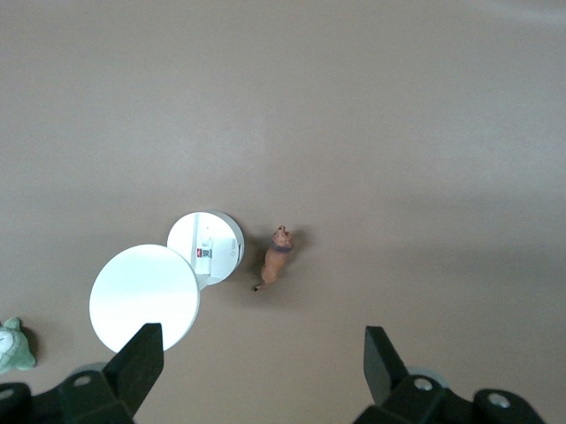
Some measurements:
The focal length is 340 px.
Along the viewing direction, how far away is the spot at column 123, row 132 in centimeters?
~56.4 cm
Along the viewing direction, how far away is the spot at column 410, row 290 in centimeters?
~53.5 cm
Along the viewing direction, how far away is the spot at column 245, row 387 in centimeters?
~59.4 cm
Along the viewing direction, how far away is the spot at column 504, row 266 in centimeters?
~51.2 cm
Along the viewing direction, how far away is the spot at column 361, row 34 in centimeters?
~49.8 cm
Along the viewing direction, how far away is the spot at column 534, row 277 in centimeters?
~50.8 cm
